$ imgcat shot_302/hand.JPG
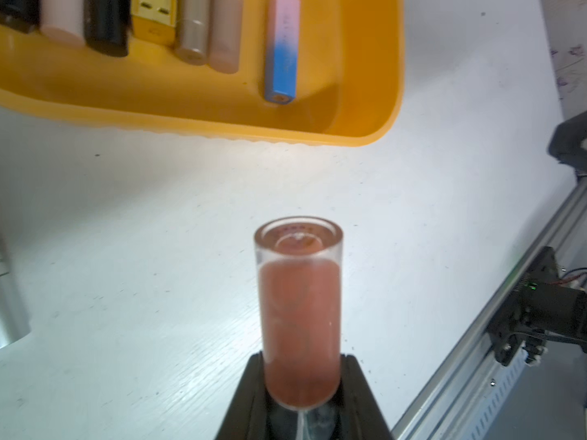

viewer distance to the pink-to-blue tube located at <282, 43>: 200 millimeters
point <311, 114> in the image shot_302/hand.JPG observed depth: 234 millimeters
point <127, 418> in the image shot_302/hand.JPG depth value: 190 millimeters
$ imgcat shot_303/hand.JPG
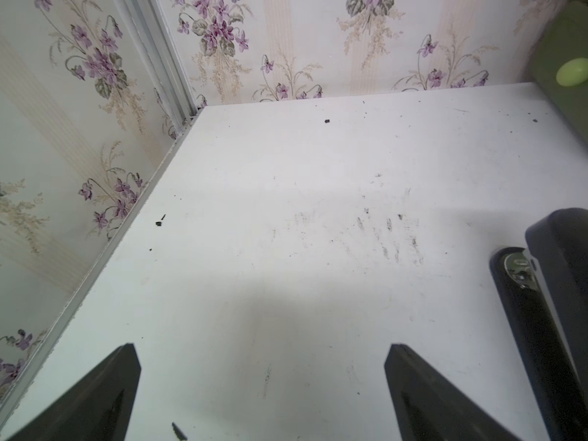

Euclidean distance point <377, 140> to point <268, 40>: 218 millimeters
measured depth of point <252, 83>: 406 millimeters
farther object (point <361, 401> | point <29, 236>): point <29, 236>
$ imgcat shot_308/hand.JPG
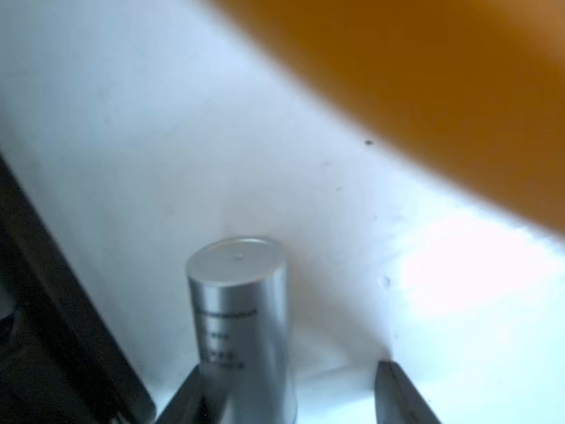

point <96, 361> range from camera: 89 millimeters
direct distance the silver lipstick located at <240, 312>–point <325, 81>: 49 millimeters
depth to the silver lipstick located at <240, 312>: 66 millimeters
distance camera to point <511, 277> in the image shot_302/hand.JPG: 384 millimeters
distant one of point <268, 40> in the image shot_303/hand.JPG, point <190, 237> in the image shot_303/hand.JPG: point <268, 40> in the image shot_303/hand.JPG
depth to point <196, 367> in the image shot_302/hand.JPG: 206 millimeters
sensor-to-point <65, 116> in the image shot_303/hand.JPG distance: 257 millimeters
